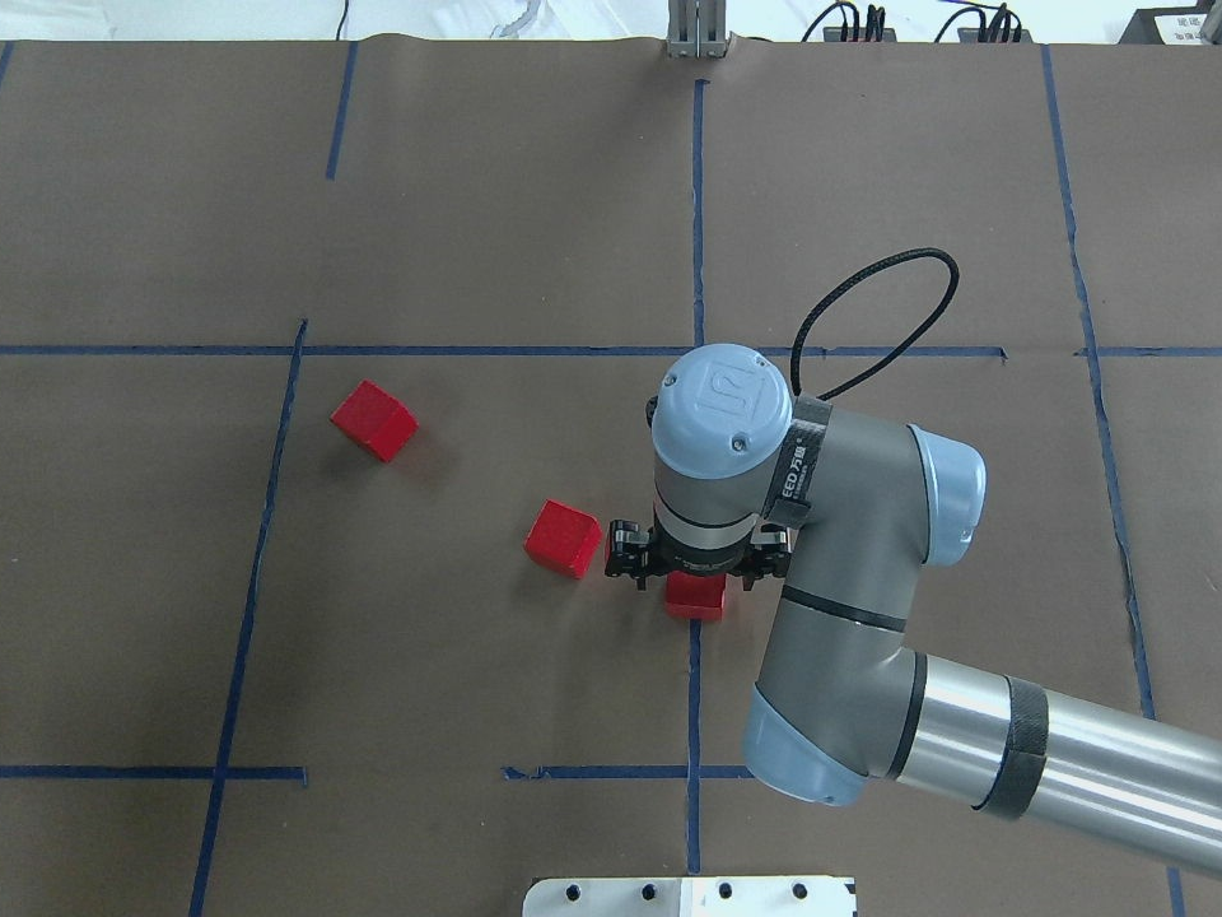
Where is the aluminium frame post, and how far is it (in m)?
(694, 28), 0.992 m
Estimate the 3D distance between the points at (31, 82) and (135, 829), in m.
0.84
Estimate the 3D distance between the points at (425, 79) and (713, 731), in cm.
78.4
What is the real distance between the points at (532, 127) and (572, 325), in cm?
25.5
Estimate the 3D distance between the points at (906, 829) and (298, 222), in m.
0.85
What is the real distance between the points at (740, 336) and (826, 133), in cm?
27.5
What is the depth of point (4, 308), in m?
0.90
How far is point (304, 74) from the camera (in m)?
1.02
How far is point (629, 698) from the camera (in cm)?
77.8
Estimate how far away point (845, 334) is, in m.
0.90
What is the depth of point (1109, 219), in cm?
95.8
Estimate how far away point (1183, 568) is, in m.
0.82
